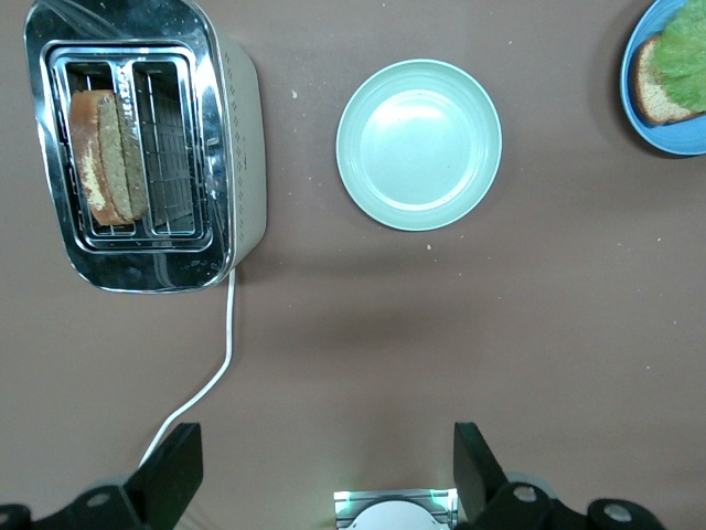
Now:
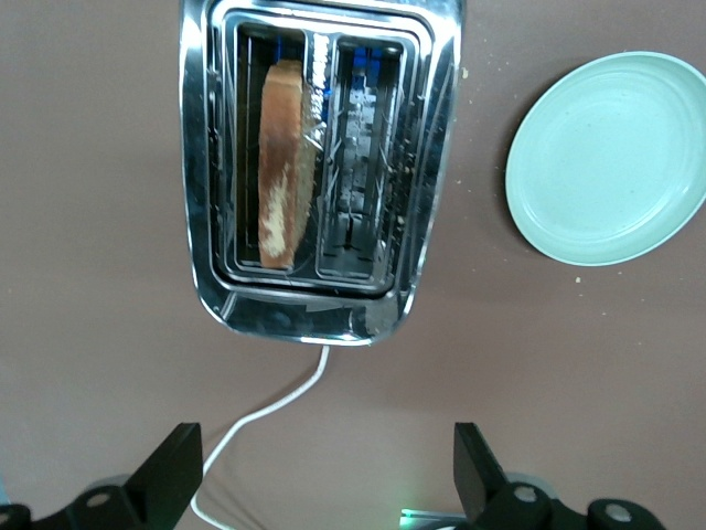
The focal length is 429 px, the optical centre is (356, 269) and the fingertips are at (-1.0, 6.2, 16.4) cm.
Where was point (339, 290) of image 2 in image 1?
[172, 243]
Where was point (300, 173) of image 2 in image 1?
[108, 149]
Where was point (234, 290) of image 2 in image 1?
[95, 254]
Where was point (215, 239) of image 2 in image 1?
[75, 216]
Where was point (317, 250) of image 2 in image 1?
[149, 215]
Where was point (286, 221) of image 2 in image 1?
[99, 180]
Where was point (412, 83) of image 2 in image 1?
[186, 87]
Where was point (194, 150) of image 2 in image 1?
[49, 152]
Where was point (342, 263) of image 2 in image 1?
[175, 226]
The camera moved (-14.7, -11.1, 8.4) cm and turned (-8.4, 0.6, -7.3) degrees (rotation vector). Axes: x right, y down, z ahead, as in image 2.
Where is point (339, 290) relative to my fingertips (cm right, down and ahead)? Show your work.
Match in image 1: (172, 243)
Lens distortion: small
With the camera's turn undone = (172, 243) rotated by (8.4, -0.6, 7.3) degrees = (171, 154)
Disparity in x = 171 - 339 = -168 px
Pixels from centre = 171 - 356 = -185 px
Depth = (focal length * move right - pixels from centre * move ahead) / disparity = (429 * (-14.7) - (-185) * 8.4) / (-168) = (-6306.3 - (-1554)) / (-168) = -4752.3 / (-168) = 28.3 cm
Right of the camera = (x - centre x) * depth / focal length = (339 - 356) * 28.3 / 429 = -1.1 cm
Down from the camera = (y - centre y) * depth / focal length = (290 - 269) * 28.3 / 429 = 1.4 cm
From the fingertips = (right, down, depth) - fingertips = (-1.1, 1.4, 28.3) - (-1.0, 6.2, 16.4) = (-0.1, -4.8, 11.9) cm
Is that point where the fingertips would close? no
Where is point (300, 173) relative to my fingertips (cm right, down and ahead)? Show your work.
Match in image 1: (108, 149)
Lens distortion: small
With the camera's turn undone = (108, 149) rotated by (8.4, -0.6, 7.3) degrees = (109, 43)
Disparity in x = 109 - 300 = -191 px
Pixels from centre = 109 - 356 = -247 px
Depth = (focal length * move right - pixels from centre * move ahead) / disparity = (429 * (-14.7) - (-247) * 8.4) / (-191) = (-6306.3 - (-2074.8)) / (-191) = -4231.5 / (-191) = 22.2 cm
Right of the camera = (x - centre x) * depth / focal length = (300 - 356) * 22.2 / 429 = -2.9 cm
Down from the camera = (y - centre y) * depth / focal length = (173 - 269) * 22.2 / 429 = -5.0 cm
From the fingertips = (right, down, depth) - fingertips = (-2.9, -5.0, 22.2) - (-1.0, 6.2, 16.4) = (-1.9, -11.2, 5.8) cm
Is that point where the fingertips would close? no
